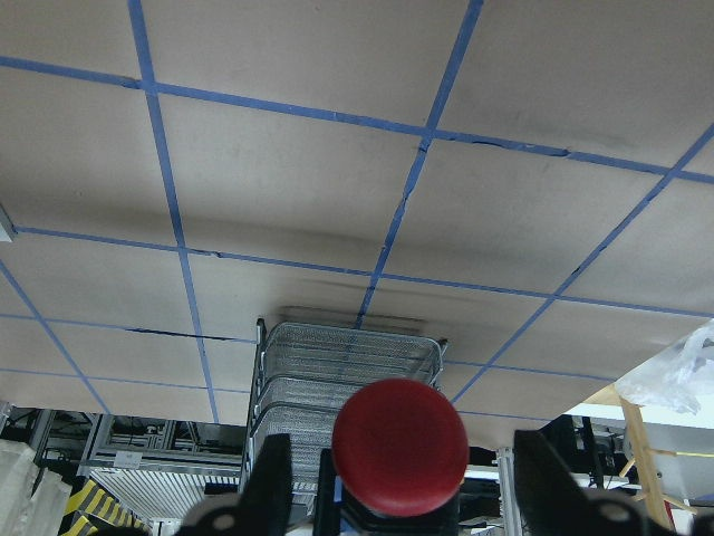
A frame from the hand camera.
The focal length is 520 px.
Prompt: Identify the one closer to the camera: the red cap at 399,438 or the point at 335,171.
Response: the red cap at 399,438

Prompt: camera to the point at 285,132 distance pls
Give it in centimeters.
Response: 46.6 centimeters

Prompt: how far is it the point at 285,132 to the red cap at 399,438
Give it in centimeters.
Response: 34.1 centimeters

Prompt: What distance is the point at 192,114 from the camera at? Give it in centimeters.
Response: 45.3 centimeters

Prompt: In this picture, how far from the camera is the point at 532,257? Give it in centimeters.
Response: 61.1 centimeters

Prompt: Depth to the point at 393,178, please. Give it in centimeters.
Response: 50.9 centimeters

